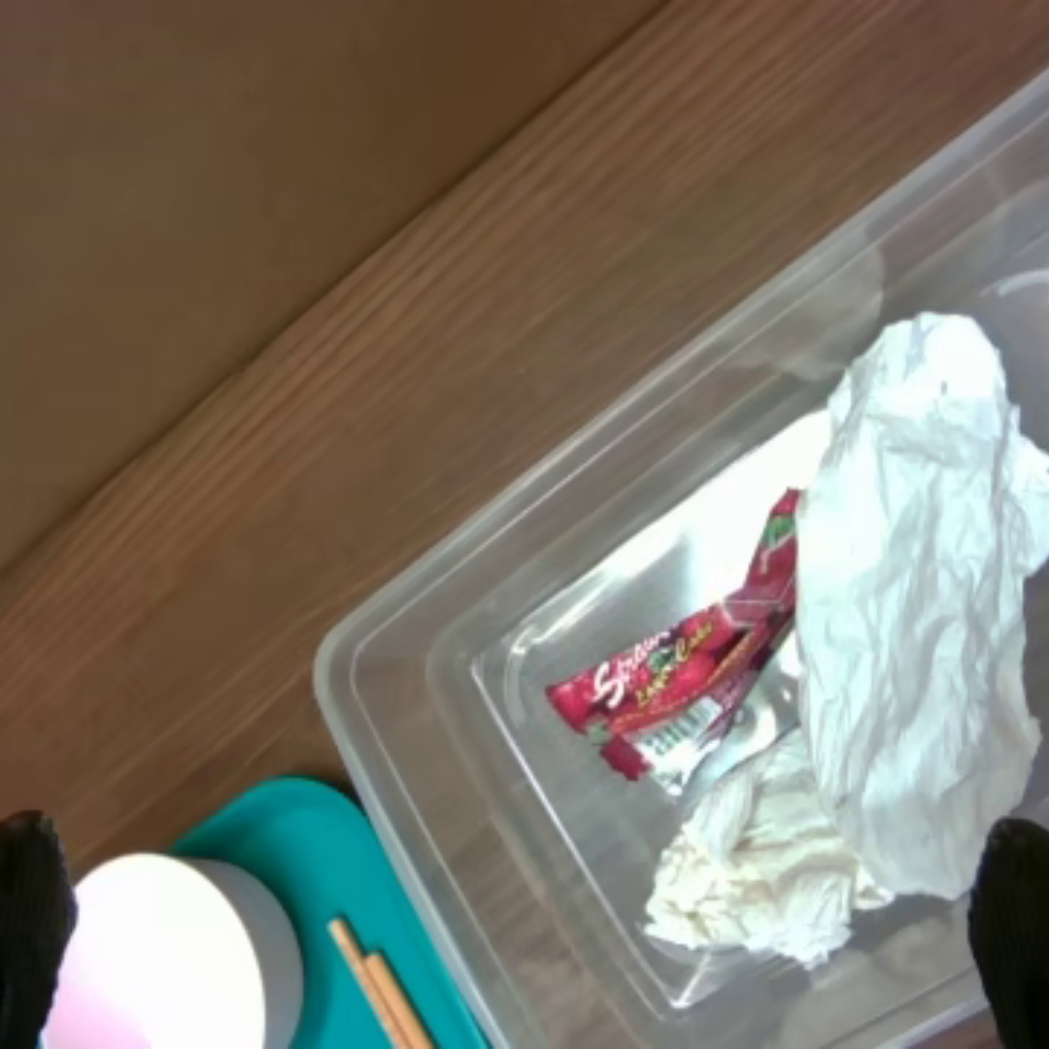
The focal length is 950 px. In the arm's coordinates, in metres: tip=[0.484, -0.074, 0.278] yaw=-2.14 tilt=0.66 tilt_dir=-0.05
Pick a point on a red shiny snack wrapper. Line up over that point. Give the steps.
Red shiny snack wrapper: at (694, 657)
Going straight down, the gripper lands at: (786, 709)
Offset right in the image: about -0.027 m
Offset up in the image: about 0.020 m
Image right, in the arm's axes = (cos(yaw), sin(yaw)) = (cos(-2.14), sin(-2.14)) = (-0.539, -0.842)
Image up, in the arm's axes = (-sin(yaw), cos(yaw)) = (0.842, -0.539)
Move = offset right * image right + offset up * image up = -0.027 * (-0.539, -0.842) + 0.020 * (0.842, -0.539) = (0.031, 0.012) m
Goal = tip + move = (0.484, -0.074) + (0.031, 0.012) = (0.515, -0.062) m
Distance to move = sqrt(0.031^2 + 0.012^2) = 0.033 m
Lined up to begin with (within 0.02 m)? 0.033 >= 0.02, so no
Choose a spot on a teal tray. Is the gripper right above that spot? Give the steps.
Teal tray: at (295, 834)
Going straight down, the gripper lands at: (786, 709)
Offset right in the image: about -0.217 m
Offset up in the image: about -0.063 m
Image right, in the arm's axes = (cos(yaw), sin(yaw)) = (cos(-2.14), sin(-2.14)) = (-0.539, -0.842)
Image up, in the arm's axes = (-sin(yaw), cos(yaw)) = (0.842, -0.539)
Move = offset right * image right + offset up * image up = -0.217 * (-0.539, -0.842) + (-0.063) * (0.842, -0.539) = (0.064, 0.217) m
Goal = tip + move = (0.484, -0.074) + (0.064, 0.217) = (0.548, 0.143) m
Distance to move = sqrt(0.064^2 + 0.217^2) = 0.226 m
Lined up (within 0.02 m)? 0.226 >= 0.02, so no
